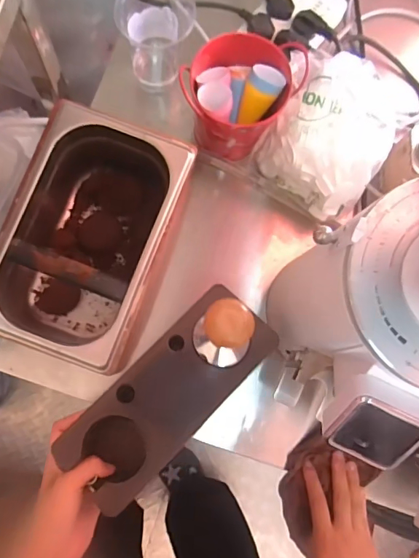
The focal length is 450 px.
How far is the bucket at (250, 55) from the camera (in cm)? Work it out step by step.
Edges: (178, 75), (308, 75)
Physical span ~ 16.0 cm
Span in the image = 308 - 178 = 130 px
Depth = focal length * physical span / span in the image = 450 * 16.0 / 130 = 55.4 cm
